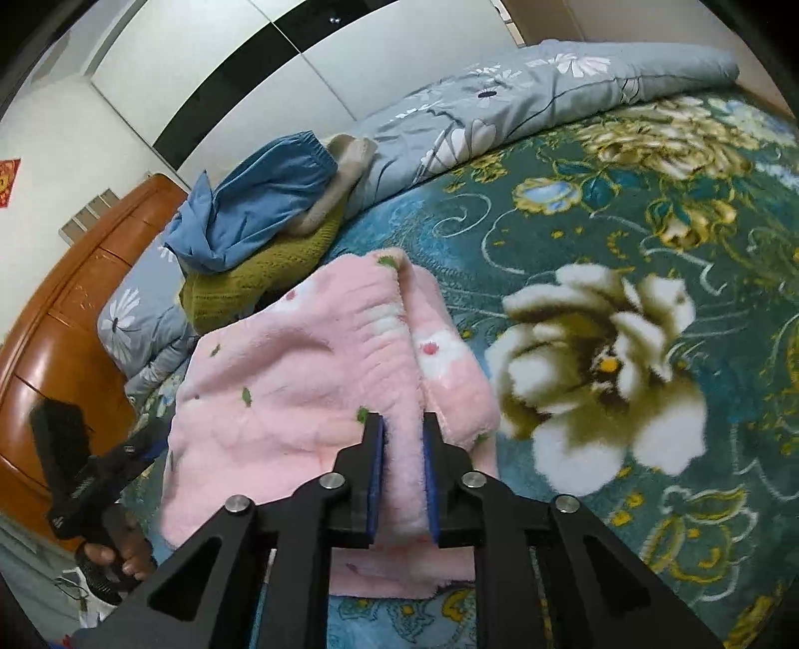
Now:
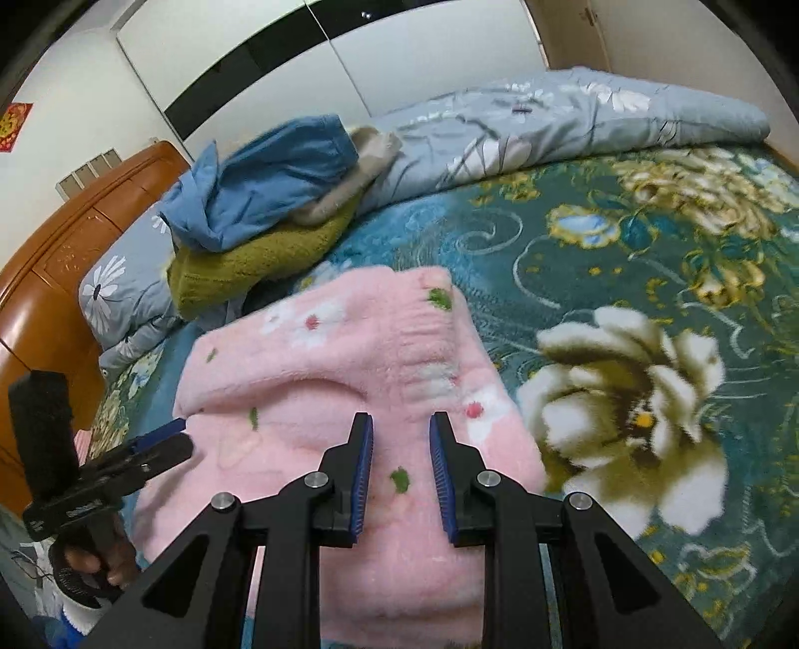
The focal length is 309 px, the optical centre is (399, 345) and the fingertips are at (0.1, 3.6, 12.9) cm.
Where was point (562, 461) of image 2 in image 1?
[528, 410]
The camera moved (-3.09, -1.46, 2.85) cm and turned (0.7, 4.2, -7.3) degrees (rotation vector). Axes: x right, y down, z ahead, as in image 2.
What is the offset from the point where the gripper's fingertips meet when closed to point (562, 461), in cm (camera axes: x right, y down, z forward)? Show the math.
Same point in image 1: (528, 410)
Lens distortion: too large to triangulate
Estimated depth ≈ 14.4 cm
Right of the camera ≈ 9.0 cm
Down from the camera ≈ 6.4 cm
From the fingertips = (right, down, depth) - fingertips = (9.0, 6.4, 14.4) - (0.1, 3.6, 12.9) = (8.9, 2.8, 1.5) cm
Between the fingers? no
